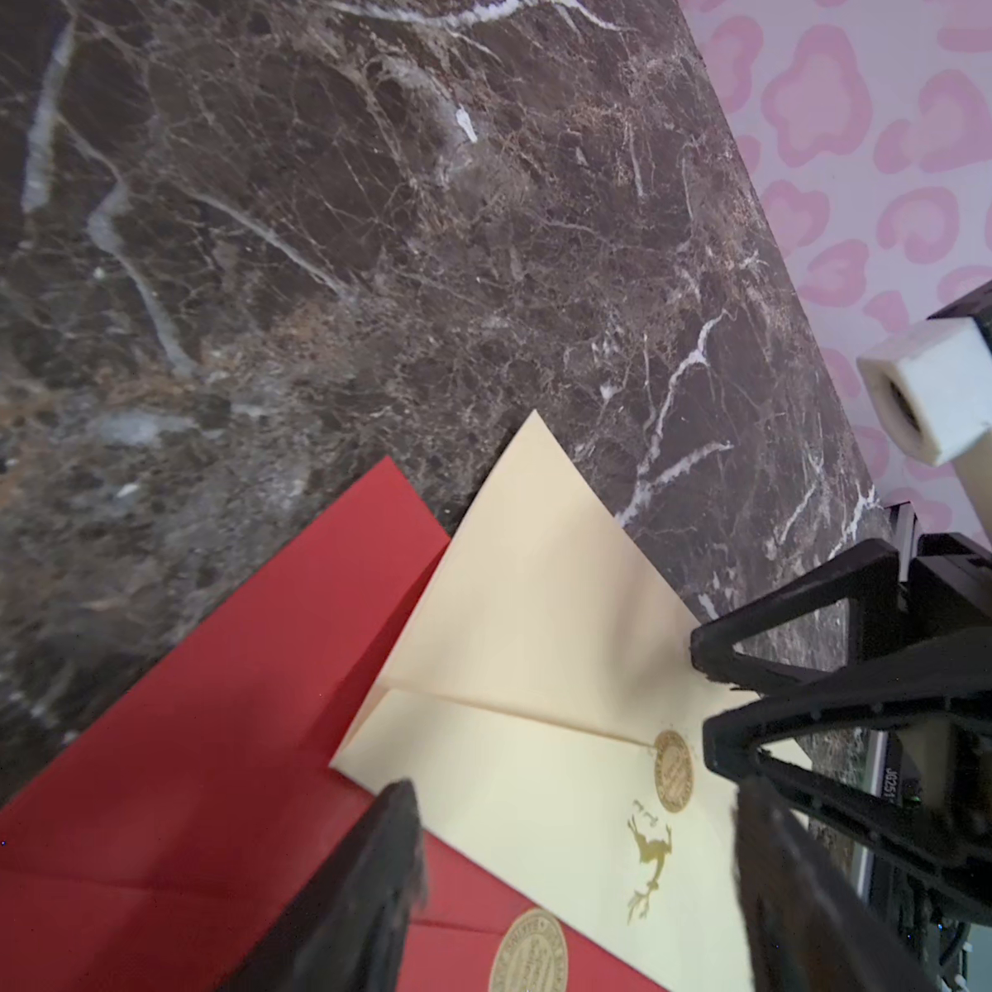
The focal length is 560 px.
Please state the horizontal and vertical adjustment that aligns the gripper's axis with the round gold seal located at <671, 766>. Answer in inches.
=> It's 1.3 in right and 3.1 in down in the gripper's frame.
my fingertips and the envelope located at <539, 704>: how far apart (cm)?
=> Close to 6.4 cm.
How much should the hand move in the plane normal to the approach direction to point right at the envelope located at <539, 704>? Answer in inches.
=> The sideways and vertical offset from the gripper's axis to the envelope located at <539, 704> is 0.4 in left and 1.3 in down.
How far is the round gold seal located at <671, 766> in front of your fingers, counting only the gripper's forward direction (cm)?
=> That'd be 7.1 cm.
